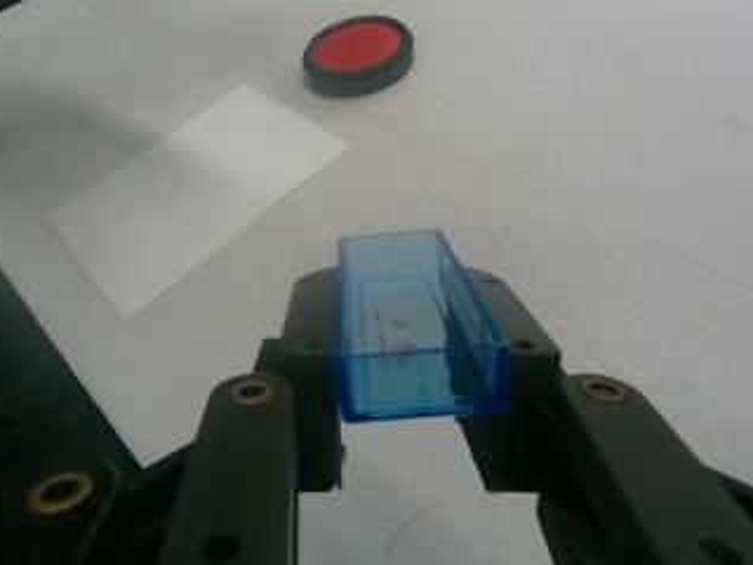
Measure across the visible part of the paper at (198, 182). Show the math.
Physical size ~ 14.5 cm
Opposite edges: (88, 268), (291, 111)
Size in the image = sqrt((291 - 88)**2 + (268 - 111)**2) = 257 px
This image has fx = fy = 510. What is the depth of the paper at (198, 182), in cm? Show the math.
Distance from the camera = focal length * physical size / size in the image = 510 * 14.5 / 257 = 28.8 cm
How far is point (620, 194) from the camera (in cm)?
22.4
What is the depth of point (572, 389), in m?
0.07
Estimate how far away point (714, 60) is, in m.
0.26
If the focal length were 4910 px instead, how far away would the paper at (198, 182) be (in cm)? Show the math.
Distance from the camera = focal length * physical size / size in the image = 4910 * 14.5 / 257 = 277.0 cm
